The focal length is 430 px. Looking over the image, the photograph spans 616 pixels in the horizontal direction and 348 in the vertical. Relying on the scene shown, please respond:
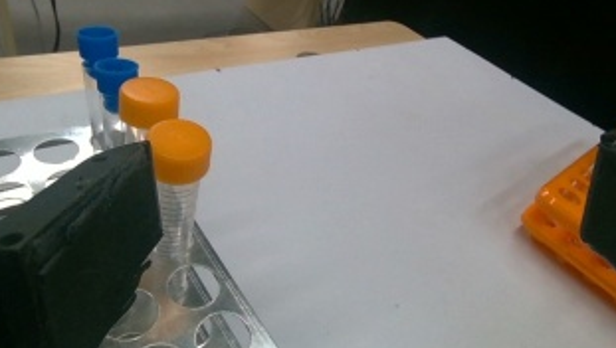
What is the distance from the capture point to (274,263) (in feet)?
0.887

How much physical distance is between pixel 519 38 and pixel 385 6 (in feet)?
1.617

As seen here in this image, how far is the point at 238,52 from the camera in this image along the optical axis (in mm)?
512

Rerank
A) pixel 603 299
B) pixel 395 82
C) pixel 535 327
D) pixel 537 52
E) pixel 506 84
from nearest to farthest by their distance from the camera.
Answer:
pixel 535 327, pixel 603 299, pixel 395 82, pixel 506 84, pixel 537 52

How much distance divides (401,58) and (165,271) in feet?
1.516

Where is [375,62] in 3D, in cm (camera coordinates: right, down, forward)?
(8.4, -14.0, 52.7)

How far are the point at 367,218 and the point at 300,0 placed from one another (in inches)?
70.00

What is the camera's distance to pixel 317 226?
0.302 meters

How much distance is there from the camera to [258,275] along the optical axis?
0.261m

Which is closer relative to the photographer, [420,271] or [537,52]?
[420,271]

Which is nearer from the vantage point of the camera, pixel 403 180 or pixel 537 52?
pixel 403 180

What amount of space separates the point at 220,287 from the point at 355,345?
4.20 inches

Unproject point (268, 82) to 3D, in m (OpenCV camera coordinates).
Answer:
(-0.040, -0.094, 0.435)

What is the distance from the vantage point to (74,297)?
0.209ft

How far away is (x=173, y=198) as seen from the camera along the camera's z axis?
14.4 centimetres

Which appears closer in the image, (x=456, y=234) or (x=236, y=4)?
(x=456, y=234)

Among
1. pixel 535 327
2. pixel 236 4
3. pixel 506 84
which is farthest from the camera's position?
pixel 236 4

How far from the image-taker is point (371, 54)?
542mm

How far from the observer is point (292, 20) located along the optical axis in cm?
198.2

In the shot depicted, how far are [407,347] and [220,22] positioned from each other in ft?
6.796

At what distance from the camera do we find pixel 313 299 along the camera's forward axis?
25.8 centimetres

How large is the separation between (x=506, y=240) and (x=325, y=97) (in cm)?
21.5

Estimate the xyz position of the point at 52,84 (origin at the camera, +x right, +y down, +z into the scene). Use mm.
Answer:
(-230, -82, 390)
